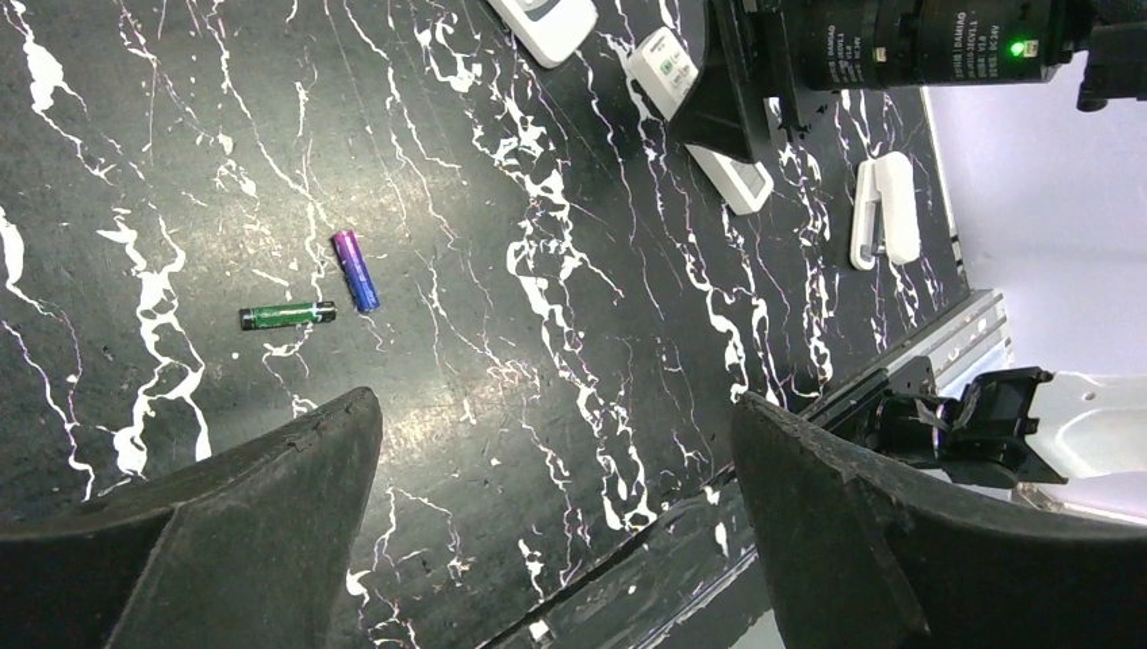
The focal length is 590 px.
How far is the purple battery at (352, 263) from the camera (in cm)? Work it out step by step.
True size ≈ 4.2 cm
Edge pixels: (341, 232), (370, 311)
Size in pixels = √((370 - 341)² + (311 - 232)²) = 84 px
Depth = focal length · true size / size in pixels = 590 · 4.2 / 84 = 29.5 cm
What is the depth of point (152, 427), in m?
0.260
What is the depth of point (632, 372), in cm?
40.6
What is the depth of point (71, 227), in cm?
24.6
